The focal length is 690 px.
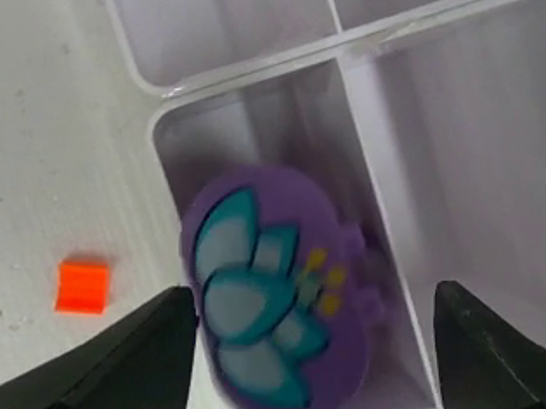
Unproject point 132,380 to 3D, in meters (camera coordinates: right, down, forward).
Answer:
(-0.021, 0.027, 0.106)

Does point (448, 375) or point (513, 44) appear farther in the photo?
point (513, 44)

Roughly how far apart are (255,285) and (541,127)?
8.7 cm

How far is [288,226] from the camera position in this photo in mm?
164

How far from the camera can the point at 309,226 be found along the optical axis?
6.46 inches

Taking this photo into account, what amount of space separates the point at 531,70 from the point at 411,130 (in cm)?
8.4

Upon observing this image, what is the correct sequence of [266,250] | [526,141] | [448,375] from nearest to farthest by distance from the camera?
[448,375]
[266,250]
[526,141]

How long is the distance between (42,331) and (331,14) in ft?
0.510

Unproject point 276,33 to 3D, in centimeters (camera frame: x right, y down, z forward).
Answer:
(0.2, -5.9, 23.8)

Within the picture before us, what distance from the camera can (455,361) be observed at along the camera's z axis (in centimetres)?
12.0

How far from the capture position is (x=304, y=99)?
0.653ft

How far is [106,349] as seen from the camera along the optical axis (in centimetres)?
10.8

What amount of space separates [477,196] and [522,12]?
0.091m

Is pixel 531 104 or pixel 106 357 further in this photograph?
pixel 531 104

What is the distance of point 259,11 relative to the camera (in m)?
0.238

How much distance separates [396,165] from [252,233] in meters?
0.108

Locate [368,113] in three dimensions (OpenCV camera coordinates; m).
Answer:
(0.036, -0.034, 0.254)

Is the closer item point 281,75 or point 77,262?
point 281,75

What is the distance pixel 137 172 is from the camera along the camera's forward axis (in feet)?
0.803

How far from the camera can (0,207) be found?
24.0cm

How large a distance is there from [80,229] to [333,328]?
0.115 m

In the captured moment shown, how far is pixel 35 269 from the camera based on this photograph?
9.59 inches

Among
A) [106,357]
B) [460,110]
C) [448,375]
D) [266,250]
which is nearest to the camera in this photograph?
[106,357]
